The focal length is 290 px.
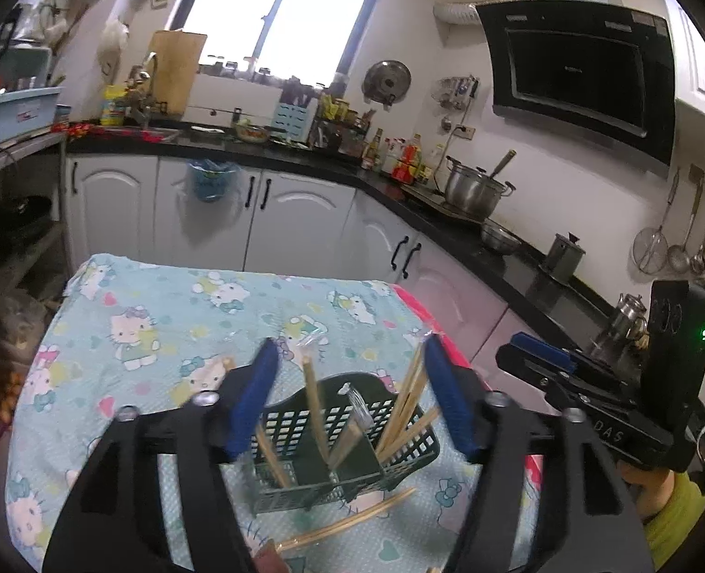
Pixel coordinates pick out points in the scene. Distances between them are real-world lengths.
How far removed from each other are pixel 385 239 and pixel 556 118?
893 mm

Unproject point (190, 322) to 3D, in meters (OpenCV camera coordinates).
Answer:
(-0.260, 0.060, 0.405)

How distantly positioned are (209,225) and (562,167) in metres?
1.46

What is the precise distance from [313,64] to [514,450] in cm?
182.3

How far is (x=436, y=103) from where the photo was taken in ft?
4.74

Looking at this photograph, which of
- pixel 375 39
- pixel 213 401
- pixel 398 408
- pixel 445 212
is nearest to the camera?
pixel 213 401

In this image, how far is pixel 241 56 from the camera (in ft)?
3.55

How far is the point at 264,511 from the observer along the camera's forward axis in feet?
0.69

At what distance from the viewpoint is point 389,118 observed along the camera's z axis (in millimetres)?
1520

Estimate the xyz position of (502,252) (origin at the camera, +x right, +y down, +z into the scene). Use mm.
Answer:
(442, -97, 753)

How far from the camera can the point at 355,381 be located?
0.767 ft

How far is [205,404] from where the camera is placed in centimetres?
7.1

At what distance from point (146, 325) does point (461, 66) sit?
193.3 cm

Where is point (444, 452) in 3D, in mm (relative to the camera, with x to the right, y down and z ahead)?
(136, 244, 351)

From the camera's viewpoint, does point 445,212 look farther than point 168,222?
No

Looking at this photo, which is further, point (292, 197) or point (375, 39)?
point (375, 39)

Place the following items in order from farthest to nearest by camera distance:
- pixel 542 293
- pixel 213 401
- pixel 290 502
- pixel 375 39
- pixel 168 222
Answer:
pixel 375 39 → pixel 168 222 → pixel 542 293 → pixel 290 502 → pixel 213 401

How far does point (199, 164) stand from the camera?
81.6cm

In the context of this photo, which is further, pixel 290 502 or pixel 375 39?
pixel 375 39

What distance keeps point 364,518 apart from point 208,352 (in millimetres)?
307

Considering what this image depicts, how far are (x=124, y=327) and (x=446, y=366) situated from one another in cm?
45.4

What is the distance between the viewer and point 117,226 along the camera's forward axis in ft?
2.65

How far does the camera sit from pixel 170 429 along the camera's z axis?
0.200 feet
